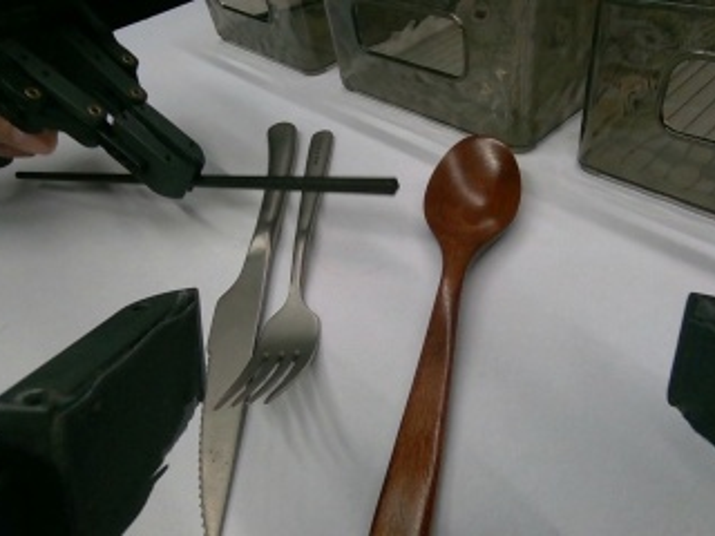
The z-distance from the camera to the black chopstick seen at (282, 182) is 22.2 centimetres.
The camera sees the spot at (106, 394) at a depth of 6.5 centimetres.
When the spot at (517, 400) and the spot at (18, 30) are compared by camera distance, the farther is the spot at (18, 30).
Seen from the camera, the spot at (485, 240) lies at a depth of 19.0 centimetres.
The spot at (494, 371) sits 15.7 centimetres from the camera.
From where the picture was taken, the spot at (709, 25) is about 15.1 centimetres away.
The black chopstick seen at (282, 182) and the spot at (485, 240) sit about 9.4 centimetres from each other.
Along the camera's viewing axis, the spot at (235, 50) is 41.8 centimetres out.
